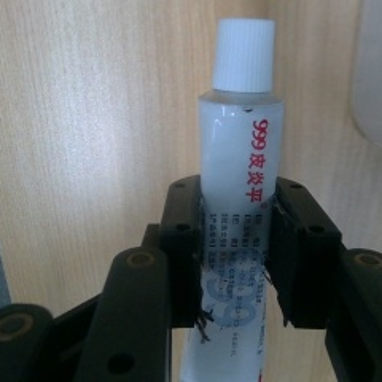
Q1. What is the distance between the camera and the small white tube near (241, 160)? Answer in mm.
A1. It's about 85 millimetres away.

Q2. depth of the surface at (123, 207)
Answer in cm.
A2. Looks like 17.7 centimetres.

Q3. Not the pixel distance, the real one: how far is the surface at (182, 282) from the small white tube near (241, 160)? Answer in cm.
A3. About 3.2 centimetres.

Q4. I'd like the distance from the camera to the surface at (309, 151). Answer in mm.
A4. About 166 millimetres.

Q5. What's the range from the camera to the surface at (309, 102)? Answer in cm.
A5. Close to 15.9 centimetres.

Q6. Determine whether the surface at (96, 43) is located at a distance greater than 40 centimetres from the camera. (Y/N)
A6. N

